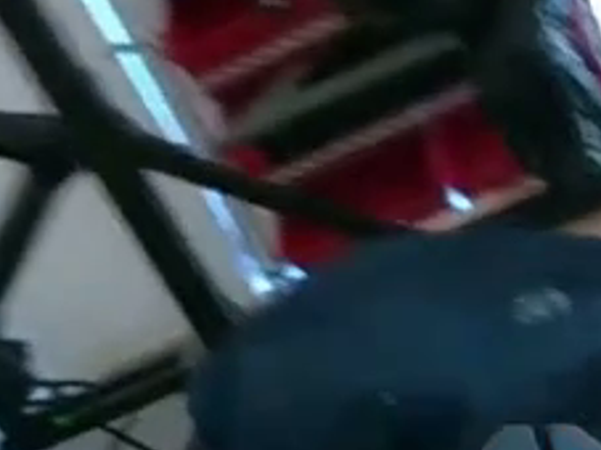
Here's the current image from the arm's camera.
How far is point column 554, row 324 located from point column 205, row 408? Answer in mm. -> about 213 millimetres
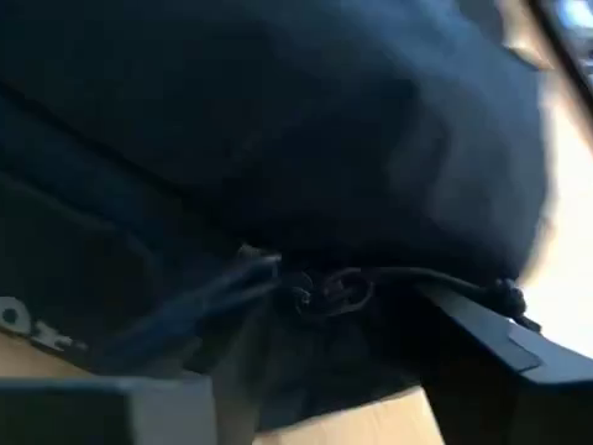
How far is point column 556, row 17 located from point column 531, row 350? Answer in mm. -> about 584 millimetres
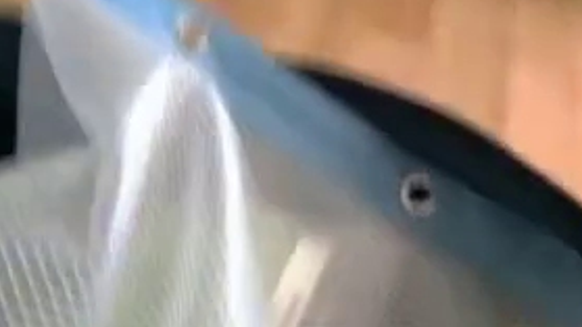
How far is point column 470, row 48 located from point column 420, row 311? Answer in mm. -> about 238 millimetres
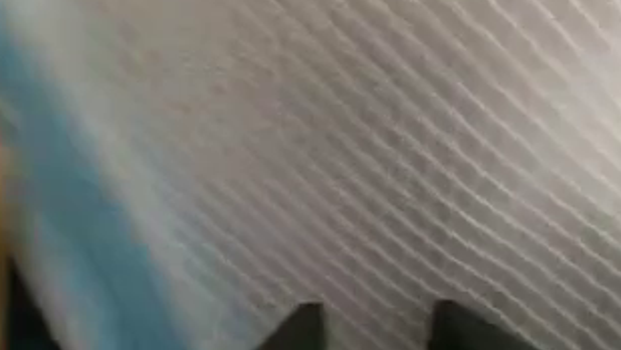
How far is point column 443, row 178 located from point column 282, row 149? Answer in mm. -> about 27 millimetres
